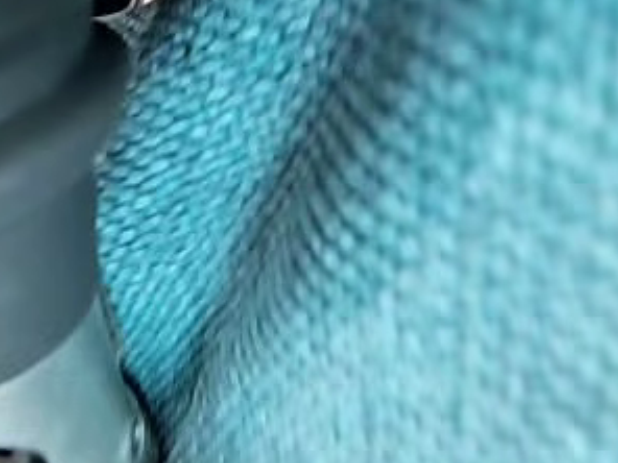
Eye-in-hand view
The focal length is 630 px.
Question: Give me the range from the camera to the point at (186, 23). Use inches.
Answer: 2.7 inches

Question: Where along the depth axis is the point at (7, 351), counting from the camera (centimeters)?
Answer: 6.1 centimeters

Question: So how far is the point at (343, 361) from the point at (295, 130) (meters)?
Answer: 0.023 meters

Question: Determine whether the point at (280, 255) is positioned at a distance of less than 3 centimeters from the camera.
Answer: no

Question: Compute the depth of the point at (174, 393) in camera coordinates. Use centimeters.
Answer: 8.1 centimeters

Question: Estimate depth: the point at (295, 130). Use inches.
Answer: 2.6 inches

